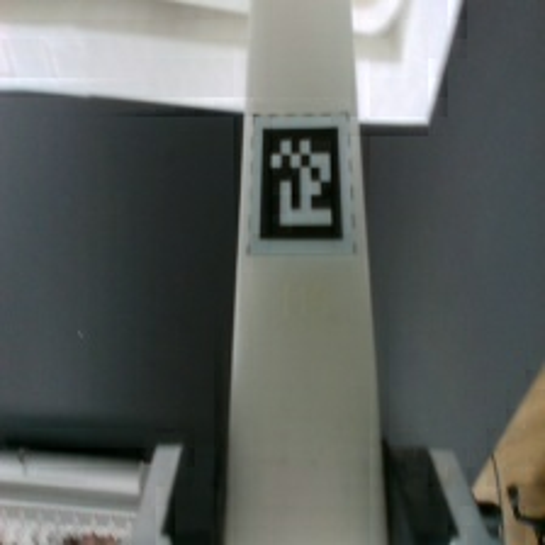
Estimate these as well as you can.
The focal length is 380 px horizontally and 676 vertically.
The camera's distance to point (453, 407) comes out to 0.372 m.
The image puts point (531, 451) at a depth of 2.044 m.
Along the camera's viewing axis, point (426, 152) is 0.244 m out.
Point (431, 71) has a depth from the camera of 0.185 m.
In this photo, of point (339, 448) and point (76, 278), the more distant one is point (76, 278).
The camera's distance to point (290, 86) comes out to 0.098 m.
